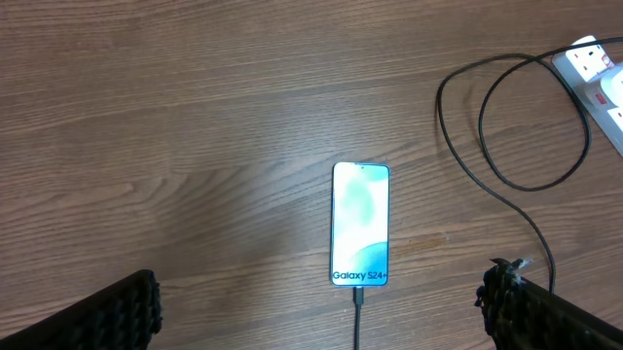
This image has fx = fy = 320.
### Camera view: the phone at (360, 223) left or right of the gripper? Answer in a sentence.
Relative to my fingers, the phone at (360, 223) is on my right.

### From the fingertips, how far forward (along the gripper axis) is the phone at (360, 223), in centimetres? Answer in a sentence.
The gripper's remaining advance to be level with the phone at (360, 223) is 27.2 centimetres.

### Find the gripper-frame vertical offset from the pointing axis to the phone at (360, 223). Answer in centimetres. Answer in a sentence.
The TCP, moving up or down in gripper coordinates to center on the phone at (360, 223), needs to go 16.5 centimetres down.

